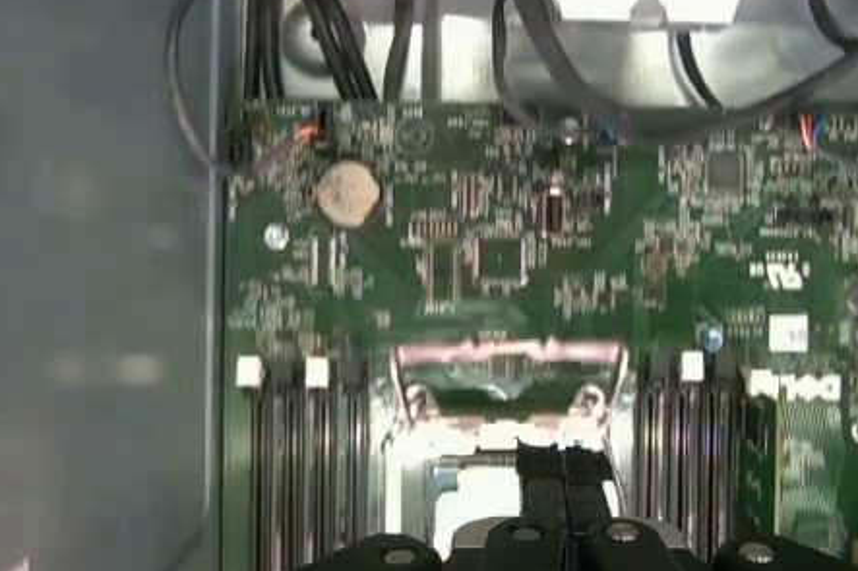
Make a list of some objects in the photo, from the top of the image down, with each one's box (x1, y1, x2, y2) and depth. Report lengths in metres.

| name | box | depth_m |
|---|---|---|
| black cable | [674, 31, 722, 108] | 0.259 |
| black memory slot | [645, 354, 672, 521] | 0.251 |
| black memory slot | [351, 356, 370, 542] | 0.248 |
| black memory slot | [674, 383, 701, 552] | 0.250 |
| black memory slot | [310, 391, 337, 559] | 0.247 |

